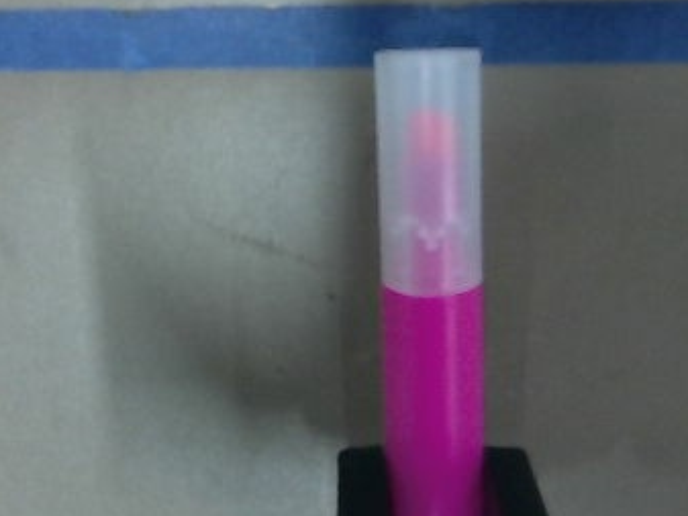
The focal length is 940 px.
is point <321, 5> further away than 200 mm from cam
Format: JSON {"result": false}
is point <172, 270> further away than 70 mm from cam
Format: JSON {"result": true}
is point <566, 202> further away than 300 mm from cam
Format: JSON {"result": false}
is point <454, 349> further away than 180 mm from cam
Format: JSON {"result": false}
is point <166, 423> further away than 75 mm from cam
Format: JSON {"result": true}
